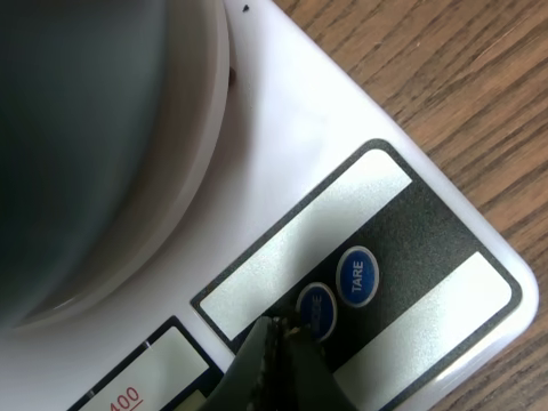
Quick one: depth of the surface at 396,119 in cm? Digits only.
11.6
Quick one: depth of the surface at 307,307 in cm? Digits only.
9.7
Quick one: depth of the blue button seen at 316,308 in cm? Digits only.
9.7
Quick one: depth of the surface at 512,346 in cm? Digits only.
10.2
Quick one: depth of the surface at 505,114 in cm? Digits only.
10.9
